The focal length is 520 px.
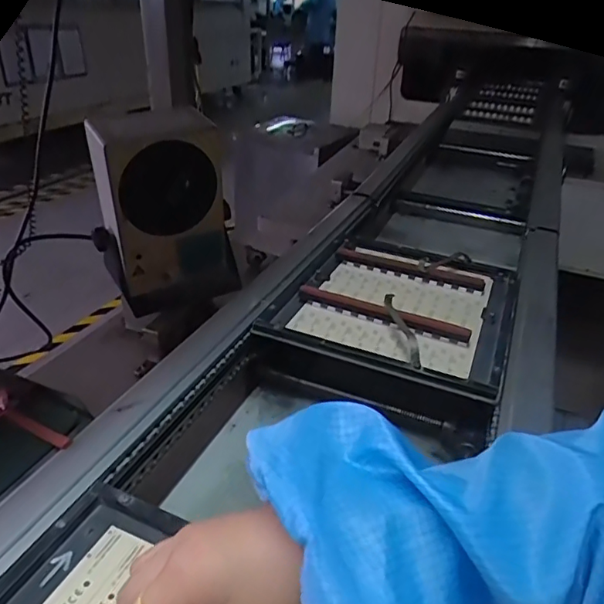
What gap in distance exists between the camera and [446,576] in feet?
0.911

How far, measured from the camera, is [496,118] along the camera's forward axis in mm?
1343

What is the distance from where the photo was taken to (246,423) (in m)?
0.627

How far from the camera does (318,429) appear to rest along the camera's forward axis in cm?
31.8

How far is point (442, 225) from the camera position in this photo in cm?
109.7

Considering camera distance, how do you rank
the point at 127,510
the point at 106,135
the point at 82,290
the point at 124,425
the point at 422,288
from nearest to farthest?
the point at 127,510 < the point at 124,425 < the point at 106,135 < the point at 422,288 < the point at 82,290

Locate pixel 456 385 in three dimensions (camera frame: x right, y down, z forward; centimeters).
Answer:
(15.5, 8.3, 52.5)

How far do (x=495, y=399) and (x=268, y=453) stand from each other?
1.028ft

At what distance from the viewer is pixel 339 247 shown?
751 millimetres

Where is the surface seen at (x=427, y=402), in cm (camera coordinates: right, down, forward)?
(13.6, 10.9, 56.6)

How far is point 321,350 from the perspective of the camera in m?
0.572

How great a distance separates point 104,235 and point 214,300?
0.616 feet

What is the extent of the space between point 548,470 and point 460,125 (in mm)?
1269

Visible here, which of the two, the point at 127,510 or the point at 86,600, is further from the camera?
the point at 127,510

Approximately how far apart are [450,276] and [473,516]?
0.458 metres

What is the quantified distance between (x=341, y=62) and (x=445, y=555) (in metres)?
1.794

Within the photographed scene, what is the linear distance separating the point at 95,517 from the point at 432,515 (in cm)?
24.6

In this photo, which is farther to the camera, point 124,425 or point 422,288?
point 422,288

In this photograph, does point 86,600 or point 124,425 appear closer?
point 86,600

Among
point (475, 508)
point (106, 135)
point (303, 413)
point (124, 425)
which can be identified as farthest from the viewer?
point (106, 135)

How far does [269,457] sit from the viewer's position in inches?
10.99

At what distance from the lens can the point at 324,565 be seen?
0.241 meters

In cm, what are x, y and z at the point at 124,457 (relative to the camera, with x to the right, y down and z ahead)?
(-14.8, 13.0, 43.7)
